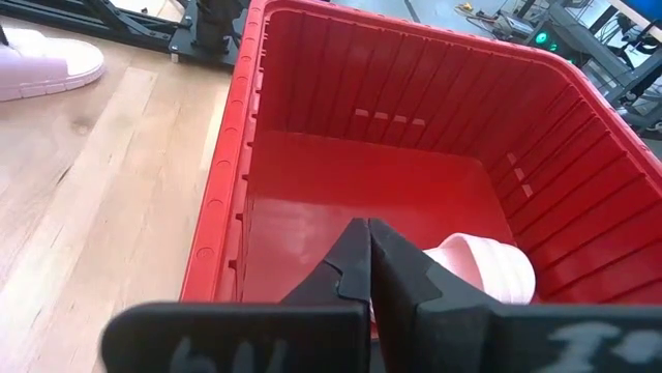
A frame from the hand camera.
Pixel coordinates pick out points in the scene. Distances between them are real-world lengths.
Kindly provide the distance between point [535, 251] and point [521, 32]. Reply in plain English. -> Approximately 3.869 m.
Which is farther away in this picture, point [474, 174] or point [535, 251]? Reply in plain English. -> I'd go with point [474, 174].
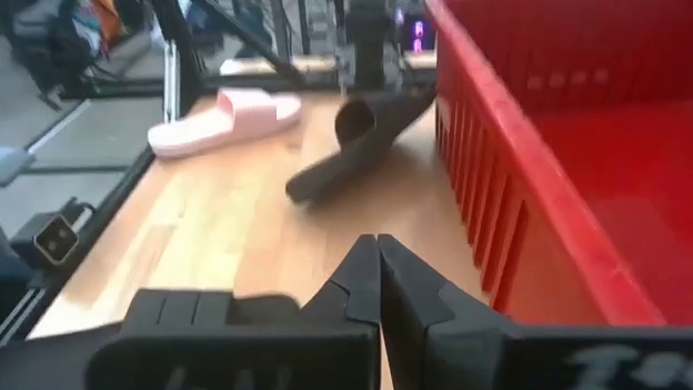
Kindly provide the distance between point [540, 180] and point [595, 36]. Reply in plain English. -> Approximately 0.477 m.
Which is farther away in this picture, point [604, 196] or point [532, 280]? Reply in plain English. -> I'd go with point [604, 196].
